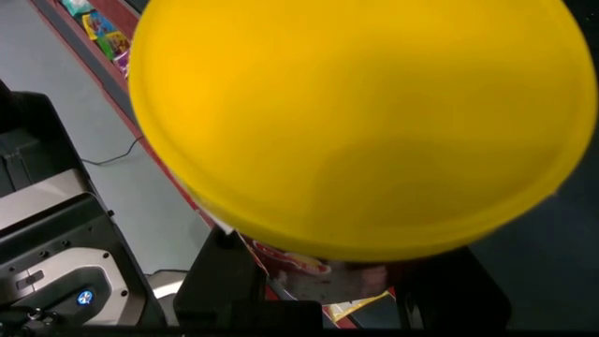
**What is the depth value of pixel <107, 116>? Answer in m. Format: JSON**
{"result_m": 1.45}

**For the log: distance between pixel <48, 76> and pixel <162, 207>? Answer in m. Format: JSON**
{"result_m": 1.04}

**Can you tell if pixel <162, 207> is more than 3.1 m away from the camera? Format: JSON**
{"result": false}

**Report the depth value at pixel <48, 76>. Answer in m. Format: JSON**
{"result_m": 1.58}

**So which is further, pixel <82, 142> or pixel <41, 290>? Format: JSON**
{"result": "pixel <82, 142>"}

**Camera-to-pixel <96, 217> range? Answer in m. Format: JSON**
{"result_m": 0.44}

